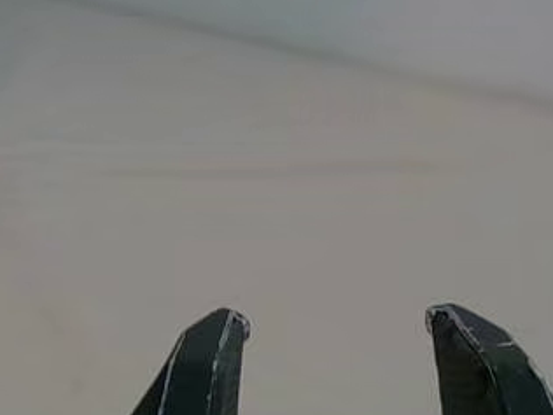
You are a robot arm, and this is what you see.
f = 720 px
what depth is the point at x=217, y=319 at Around 0.105 metres.
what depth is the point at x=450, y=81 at Around 0.957 metres.
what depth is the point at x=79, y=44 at Around 0.938 metres.
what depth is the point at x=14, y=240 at Around 0.544 metres.
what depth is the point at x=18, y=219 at Around 0.568 metres.
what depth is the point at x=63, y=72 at Around 0.852 metres.
